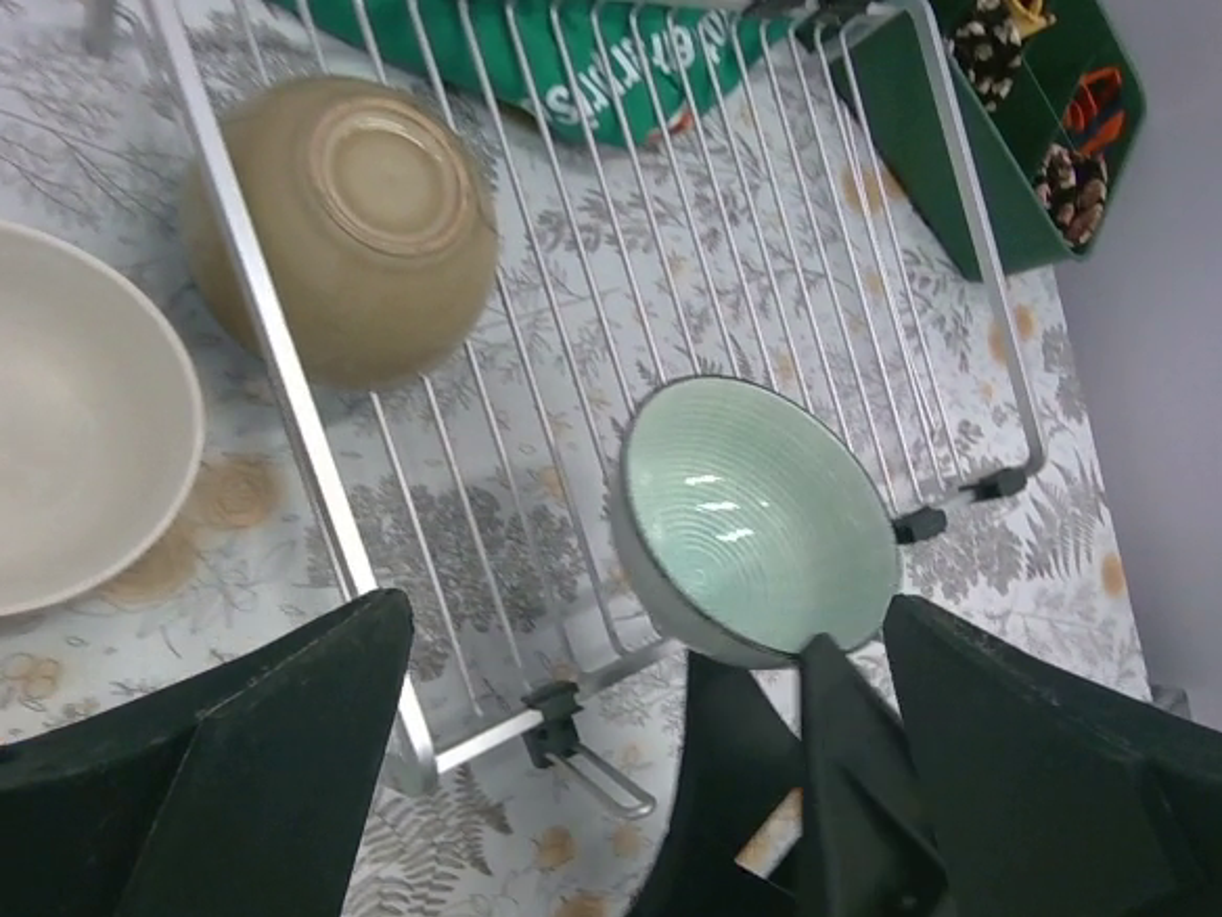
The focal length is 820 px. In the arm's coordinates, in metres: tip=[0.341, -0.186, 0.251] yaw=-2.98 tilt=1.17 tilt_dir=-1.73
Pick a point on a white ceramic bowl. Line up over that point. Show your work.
White ceramic bowl: at (99, 388)
Spot straight below the gripper: (306, 637)
Error right in the picture ~ -0.081 m
Error up in the picture ~ 0.081 m
Picture right, in the arm's axes = (cos(yaw), sin(yaw)) = (cos(-2.98), sin(-2.98)) = (-0.987, -0.161)
Picture up, in the arm's axes = (-sin(yaw), cos(yaw)) = (0.161, -0.987)
Move = error right * picture right + error up * picture up = -0.081 * (-0.987, -0.161) + 0.081 * (0.161, -0.987) = (0.093, -0.067) m
Target = tip + move = (0.341, -0.186) + (0.093, -0.067) = (0.434, -0.253) m
Length of the move = sqrt(0.093**2 + (-0.067)**2) = 0.115 m
Lined up before moving (within 0.02 m)? 0.115 >= 0.02, so no
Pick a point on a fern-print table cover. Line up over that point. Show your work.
Fern-print table cover: at (490, 890)
Spot straight below the gripper: (306, 637)
Error right in the picture ~ 0.088 m
Error up in the picture ~ -0.110 m
Picture right, in the arm's axes = (cos(yaw), sin(yaw)) = (cos(-2.98), sin(-2.98)) = (-0.987, -0.161)
Picture up, in the arm's axes = (-sin(yaw), cos(yaw)) = (0.161, -0.987)
Move = error right * picture right + error up * picture up = 0.088 * (-0.987, -0.161) + (-0.110) * (0.161, -0.987) = (-0.105, 0.094) m
Target = tip + move = (0.341, -0.186) + (-0.105, 0.094) = (0.236, -0.092) m
Length of the move = sqrt((-0.105)**2 + 0.094**2) = 0.141 m
Lined up before moving (within 0.02 m)? 0.141 >= 0.02, so no
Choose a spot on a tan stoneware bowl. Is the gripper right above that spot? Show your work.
Tan stoneware bowl: at (369, 199)
Spot straight below the gripper: (306, 637)
Error right in the picture ~ -0.020 m (as if seen from straight overhead; perspective puts the point's pixel right of the landing spot)
Error up in the picture ~ 0.133 m
Picture right, in the arm's axes = (cos(yaw), sin(yaw)) = (cos(-2.98), sin(-2.98)) = (-0.987, -0.161)
Picture up, in the arm's axes = (-sin(yaw), cos(yaw)) = (0.161, -0.987)
Move = error right * picture right + error up * picture up = -0.020 * (-0.987, -0.161) + 0.133 * (0.161, -0.987) = (0.041, -0.128) m
Target = tip + move = (0.341, -0.186) + (0.041, -0.128) = (0.382, -0.314) m
Length of the move = sqrt(0.041**2 + (-0.128)**2) = 0.134 m
Lined up (within 0.02 m)? 0.134 >= 0.02, so no
